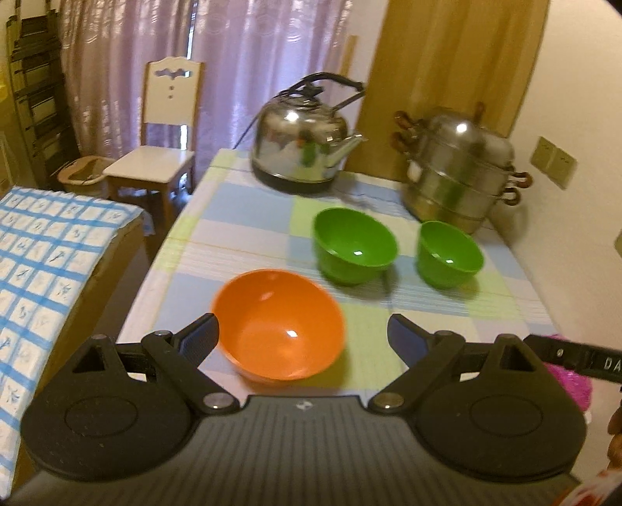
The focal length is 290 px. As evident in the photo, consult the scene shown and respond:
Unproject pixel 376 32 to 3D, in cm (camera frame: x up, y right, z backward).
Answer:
(58.3, 19.7, -61.9)

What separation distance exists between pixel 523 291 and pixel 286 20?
5.236ft

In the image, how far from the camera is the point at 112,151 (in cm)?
161.4

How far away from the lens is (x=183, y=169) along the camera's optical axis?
1.440m

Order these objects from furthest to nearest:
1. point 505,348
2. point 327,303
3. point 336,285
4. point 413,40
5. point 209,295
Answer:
1. point 413,40
2. point 336,285
3. point 209,295
4. point 327,303
5. point 505,348

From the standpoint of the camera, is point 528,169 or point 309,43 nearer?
point 528,169

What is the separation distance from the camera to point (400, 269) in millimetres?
549

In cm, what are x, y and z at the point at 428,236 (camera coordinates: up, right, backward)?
(2.1, 26.0, -57.1)

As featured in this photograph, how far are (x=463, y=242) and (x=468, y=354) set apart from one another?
1.801 feet

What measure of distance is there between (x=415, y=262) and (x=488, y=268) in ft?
0.744

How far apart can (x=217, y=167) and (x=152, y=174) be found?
0.793 m

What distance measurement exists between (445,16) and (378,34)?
20.7cm

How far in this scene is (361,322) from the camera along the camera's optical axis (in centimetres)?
43.3

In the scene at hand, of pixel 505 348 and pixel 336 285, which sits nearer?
pixel 505 348

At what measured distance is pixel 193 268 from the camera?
1.447 feet

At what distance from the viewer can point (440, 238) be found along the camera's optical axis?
1.883ft

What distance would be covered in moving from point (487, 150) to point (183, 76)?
4.873 ft

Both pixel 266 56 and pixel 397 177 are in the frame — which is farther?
pixel 266 56

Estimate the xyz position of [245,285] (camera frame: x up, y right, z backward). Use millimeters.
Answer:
(-49, -74, -357)

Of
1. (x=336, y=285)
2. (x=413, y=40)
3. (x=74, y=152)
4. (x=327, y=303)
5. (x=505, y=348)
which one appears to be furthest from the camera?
(x=74, y=152)

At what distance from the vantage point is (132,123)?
1.476 m

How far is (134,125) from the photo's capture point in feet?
4.876

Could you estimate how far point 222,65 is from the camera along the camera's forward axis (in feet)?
4.376
